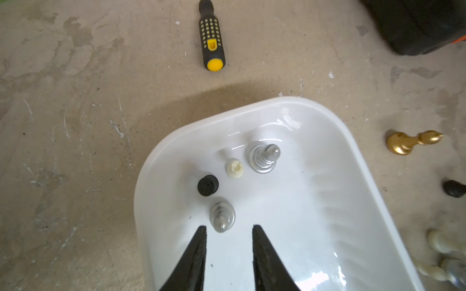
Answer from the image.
(1) What's the hand-relative offset to the gold pawn? Answer in inches. Tell me briefly.
Solution: To get to the gold pawn: 7 inches right, 0 inches up and 4 inches forward.
(2) What's the hand-relative offset to the yellow-tipped black screwdriver? Answer in inches. Tell me briefly.
Solution: To get to the yellow-tipped black screwdriver: 1 inch left, 5 inches up and 6 inches forward.
